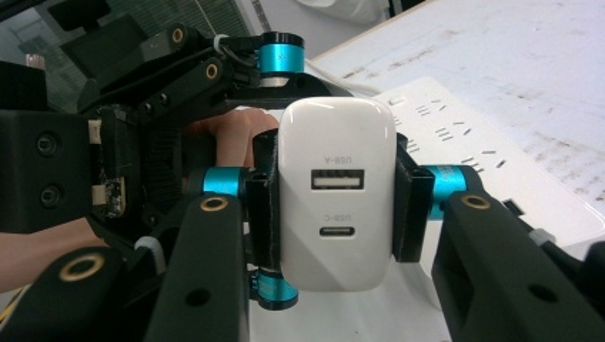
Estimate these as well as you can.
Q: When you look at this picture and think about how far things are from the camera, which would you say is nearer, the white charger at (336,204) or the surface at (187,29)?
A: The white charger at (336,204).
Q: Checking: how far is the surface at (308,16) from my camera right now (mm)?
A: About 1703 mm.
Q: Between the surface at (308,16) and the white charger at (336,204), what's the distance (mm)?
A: About 1830 mm.
